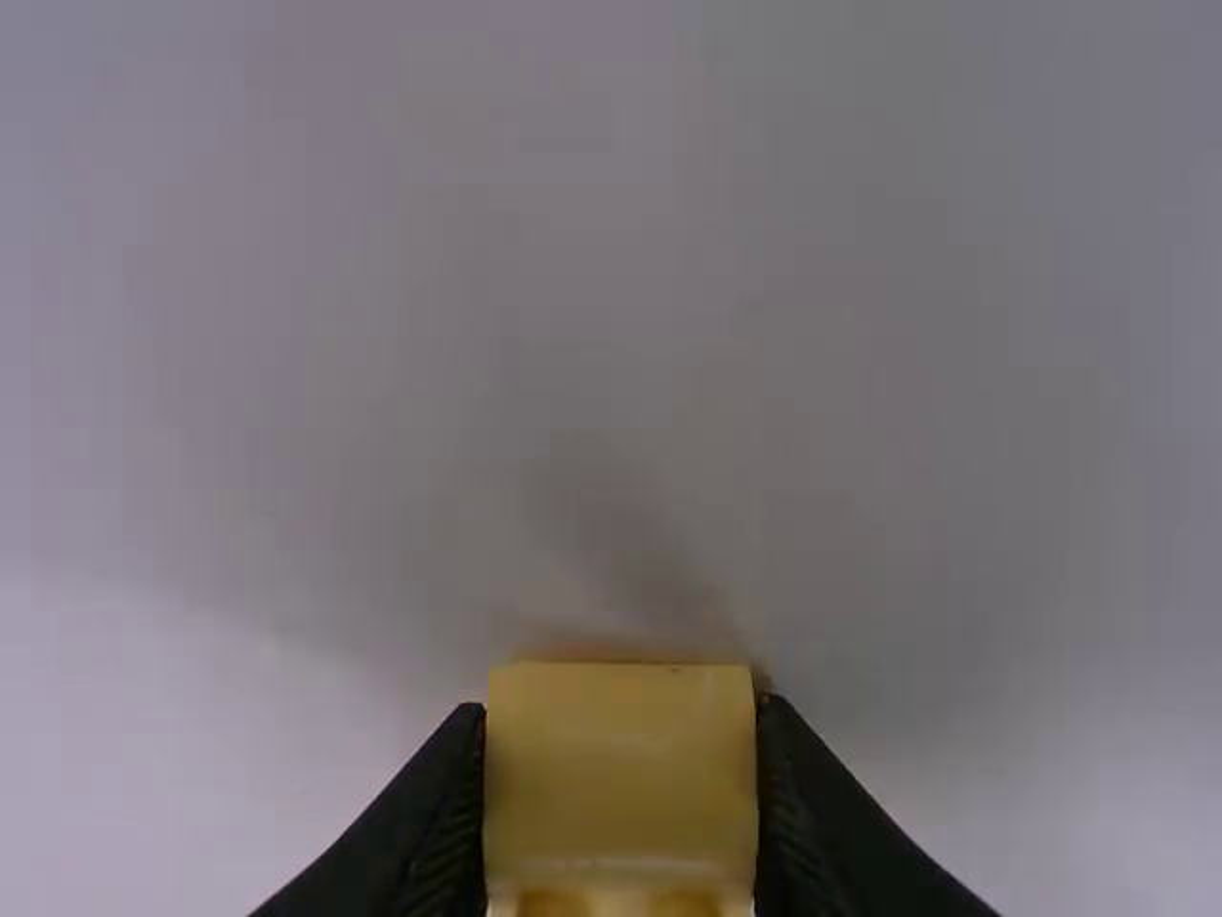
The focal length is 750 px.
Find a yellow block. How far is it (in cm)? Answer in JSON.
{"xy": [621, 810], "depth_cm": 8.0}
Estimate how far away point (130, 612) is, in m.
0.115
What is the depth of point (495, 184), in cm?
6.6
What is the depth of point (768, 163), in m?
0.061
